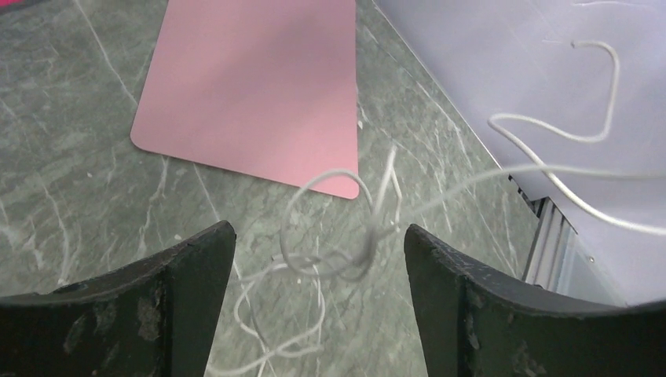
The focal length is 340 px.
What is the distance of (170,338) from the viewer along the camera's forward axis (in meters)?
0.09

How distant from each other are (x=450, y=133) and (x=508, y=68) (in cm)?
13.9

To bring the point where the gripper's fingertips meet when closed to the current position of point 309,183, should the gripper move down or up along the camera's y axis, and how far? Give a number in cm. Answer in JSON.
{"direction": "up", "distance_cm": 2.4}

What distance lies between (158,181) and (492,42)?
49.7 centimetres

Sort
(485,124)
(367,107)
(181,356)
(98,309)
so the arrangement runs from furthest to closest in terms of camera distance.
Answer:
(485,124), (367,107), (181,356), (98,309)

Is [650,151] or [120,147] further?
[650,151]

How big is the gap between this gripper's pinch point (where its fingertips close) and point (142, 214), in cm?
17.0

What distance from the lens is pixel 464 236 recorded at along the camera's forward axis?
1.460 ft

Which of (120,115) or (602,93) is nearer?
(120,115)

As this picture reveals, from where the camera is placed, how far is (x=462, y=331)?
83mm

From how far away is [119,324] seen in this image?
6.9cm

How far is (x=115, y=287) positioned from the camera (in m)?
0.08

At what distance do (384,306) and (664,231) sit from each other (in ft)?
1.67

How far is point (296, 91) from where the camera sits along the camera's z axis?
14.53 inches

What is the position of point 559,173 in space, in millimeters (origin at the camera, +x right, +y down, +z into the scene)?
(384, -29, 567)

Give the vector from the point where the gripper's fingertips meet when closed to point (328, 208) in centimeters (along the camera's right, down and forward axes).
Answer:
(0.3, 0.1, 19.5)

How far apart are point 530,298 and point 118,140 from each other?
0.29 metres

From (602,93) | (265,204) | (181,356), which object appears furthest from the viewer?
(602,93)

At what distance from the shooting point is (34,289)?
0.679ft

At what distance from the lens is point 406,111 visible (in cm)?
46.5

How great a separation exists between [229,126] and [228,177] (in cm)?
5.0

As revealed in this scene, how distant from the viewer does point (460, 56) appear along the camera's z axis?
0.54m

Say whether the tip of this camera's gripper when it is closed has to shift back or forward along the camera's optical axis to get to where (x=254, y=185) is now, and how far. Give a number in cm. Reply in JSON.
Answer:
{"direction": "forward", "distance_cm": 15.9}

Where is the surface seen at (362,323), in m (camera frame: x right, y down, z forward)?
(0.029, 0.126, 0.322)

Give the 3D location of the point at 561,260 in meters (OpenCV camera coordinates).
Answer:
(0.378, 0.115, 0.553)

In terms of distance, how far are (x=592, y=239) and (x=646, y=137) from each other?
0.21 m

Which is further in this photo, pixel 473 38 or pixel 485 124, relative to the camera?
pixel 485 124
